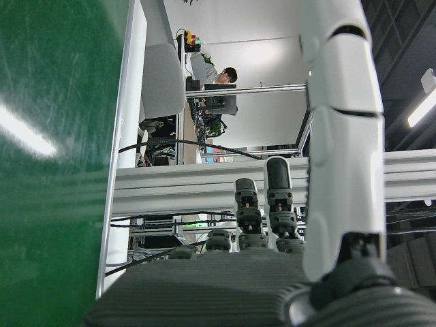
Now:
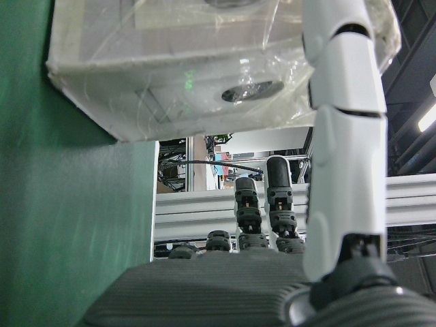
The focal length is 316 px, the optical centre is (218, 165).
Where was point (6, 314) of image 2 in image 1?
out of view
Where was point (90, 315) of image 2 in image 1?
on the gripper
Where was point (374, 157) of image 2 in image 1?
on the gripper
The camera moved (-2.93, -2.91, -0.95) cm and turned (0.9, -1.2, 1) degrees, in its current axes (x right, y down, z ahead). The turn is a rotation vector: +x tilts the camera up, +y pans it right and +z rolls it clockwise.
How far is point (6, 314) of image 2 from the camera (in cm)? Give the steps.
In image 1: out of view, so can't triangulate
Depth ≈ 10.9 cm
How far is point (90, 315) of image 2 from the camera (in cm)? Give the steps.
In image 1: it moves with the camera, so can't triangulate
Depth ≈ 8.0 cm
